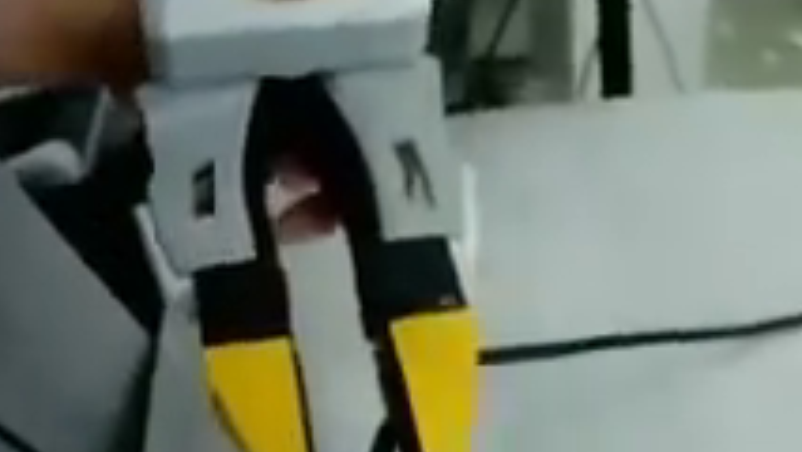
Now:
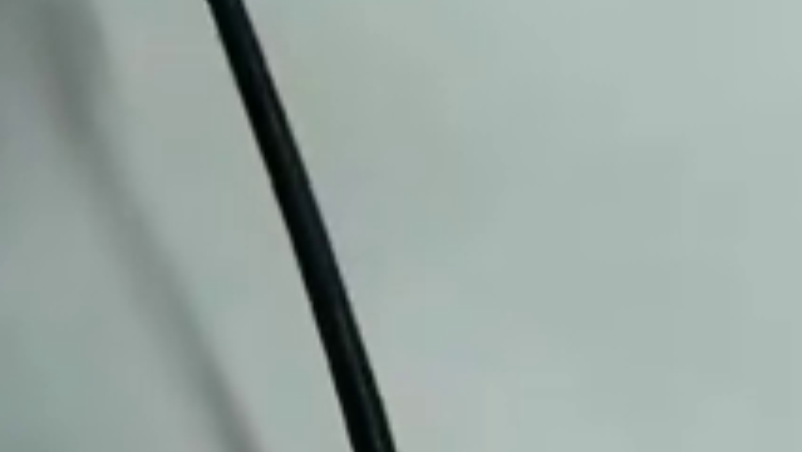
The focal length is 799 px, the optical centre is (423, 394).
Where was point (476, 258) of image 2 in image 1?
out of view
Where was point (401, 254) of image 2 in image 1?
out of view
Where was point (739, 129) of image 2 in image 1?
out of view
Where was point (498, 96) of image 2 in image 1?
out of view
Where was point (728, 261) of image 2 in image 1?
out of view
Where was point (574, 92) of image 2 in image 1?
out of view
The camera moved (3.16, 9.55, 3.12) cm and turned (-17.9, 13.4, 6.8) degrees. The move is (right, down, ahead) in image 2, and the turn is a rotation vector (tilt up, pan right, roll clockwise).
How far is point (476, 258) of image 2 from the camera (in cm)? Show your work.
Same point in image 1: out of view, so can't triangulate
Depth: about 20.2 cm
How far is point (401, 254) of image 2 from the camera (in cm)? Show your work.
Same point in image 1: out of view, so can't triangulate
Depth: about 20.2 cm
